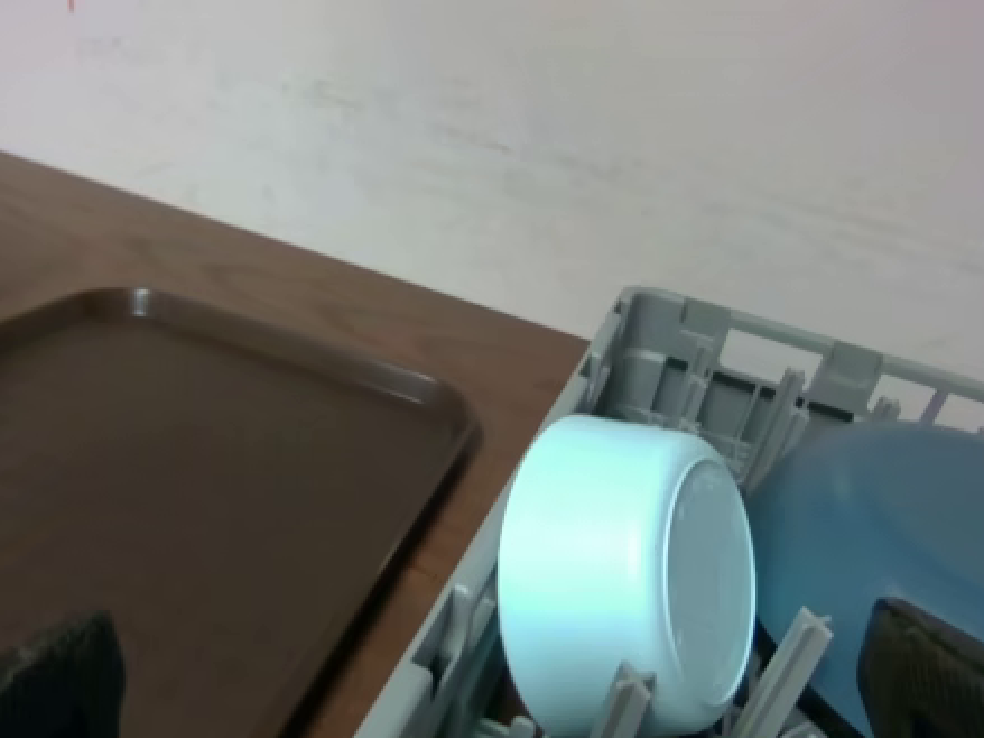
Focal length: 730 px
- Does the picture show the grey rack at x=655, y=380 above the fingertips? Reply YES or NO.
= YES
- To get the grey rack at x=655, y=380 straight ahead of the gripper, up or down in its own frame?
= down
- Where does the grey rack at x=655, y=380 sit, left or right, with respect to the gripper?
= right
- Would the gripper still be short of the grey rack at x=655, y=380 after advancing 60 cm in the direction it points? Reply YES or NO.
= NO
